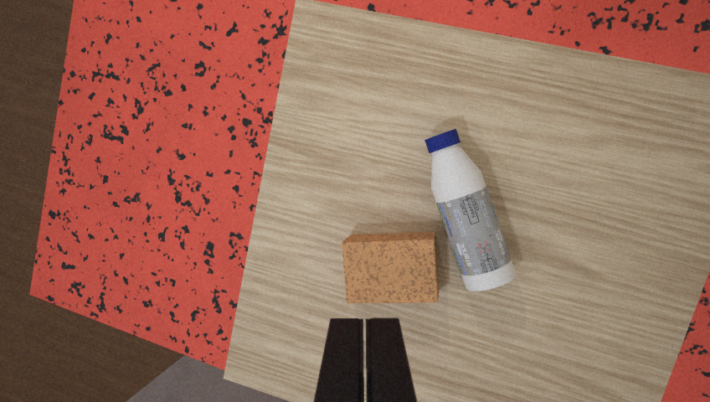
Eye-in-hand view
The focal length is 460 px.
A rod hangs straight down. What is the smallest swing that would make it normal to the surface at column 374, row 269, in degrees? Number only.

0

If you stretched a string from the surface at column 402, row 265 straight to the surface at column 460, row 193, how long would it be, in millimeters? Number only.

86

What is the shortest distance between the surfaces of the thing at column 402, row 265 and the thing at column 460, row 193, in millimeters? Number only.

11

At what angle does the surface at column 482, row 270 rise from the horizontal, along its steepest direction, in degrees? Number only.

7

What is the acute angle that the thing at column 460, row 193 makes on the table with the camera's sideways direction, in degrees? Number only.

70

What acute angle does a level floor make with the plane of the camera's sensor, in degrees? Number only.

14

